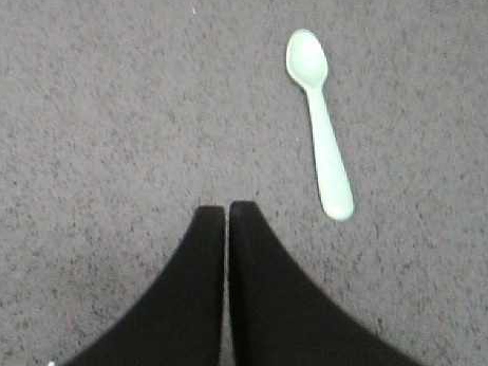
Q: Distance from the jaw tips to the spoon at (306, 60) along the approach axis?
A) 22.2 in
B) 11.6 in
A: B
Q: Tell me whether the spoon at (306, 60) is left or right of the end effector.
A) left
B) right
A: B
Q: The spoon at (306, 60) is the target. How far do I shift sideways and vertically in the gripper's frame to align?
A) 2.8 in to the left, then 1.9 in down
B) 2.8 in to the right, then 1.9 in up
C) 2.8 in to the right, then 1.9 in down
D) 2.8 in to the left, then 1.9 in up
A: C
